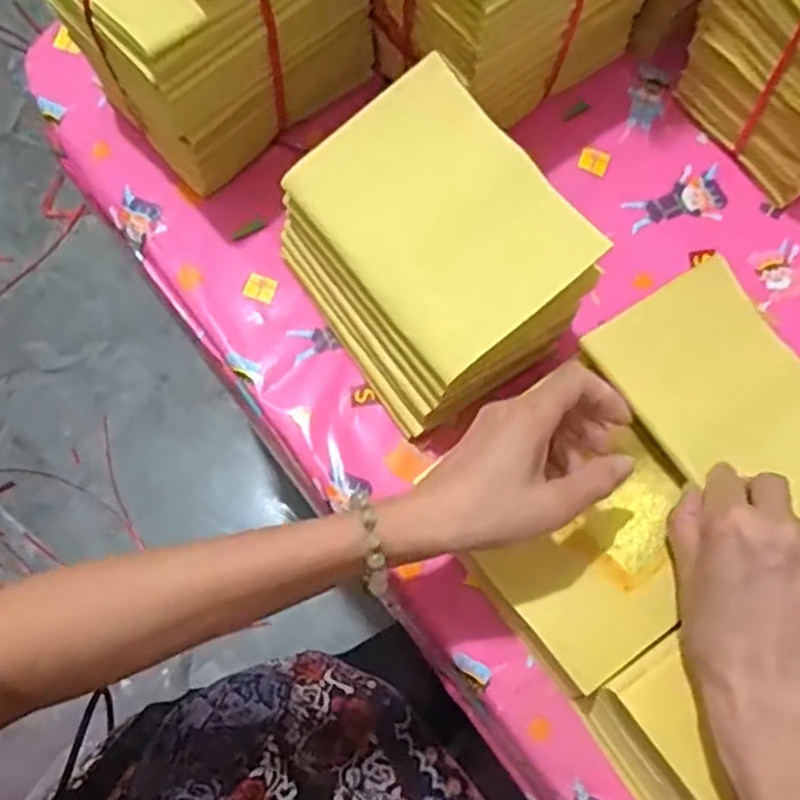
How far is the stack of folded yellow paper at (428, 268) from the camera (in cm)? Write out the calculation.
Endpoints: (334, 132), (529, 366)
Actual span ≈ 18.4 cm
Apparent span = √((529 - 334)² + (366 - 132)²) = 305 px
Focal length ≈ 730 px
Depth = focal length × actual span / apparent span = 730 × 18.4 / 305 = 44.0 cm
